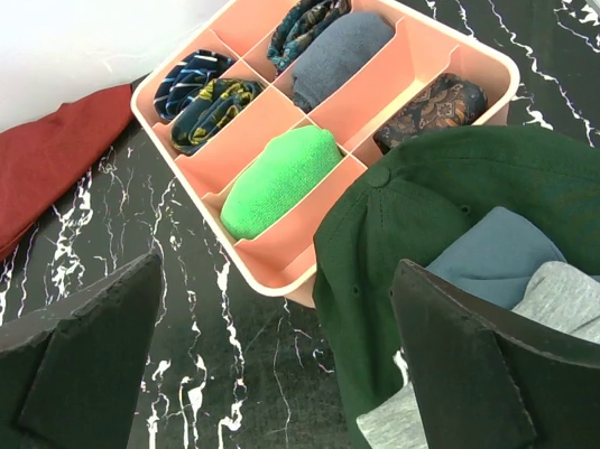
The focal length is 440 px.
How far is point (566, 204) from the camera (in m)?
0.25
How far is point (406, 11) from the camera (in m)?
0.35
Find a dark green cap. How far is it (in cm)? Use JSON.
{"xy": [430, 190], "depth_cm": 26.2}
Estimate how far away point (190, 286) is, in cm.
43.5
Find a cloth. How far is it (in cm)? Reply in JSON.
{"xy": [357, 35], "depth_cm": 37.0}
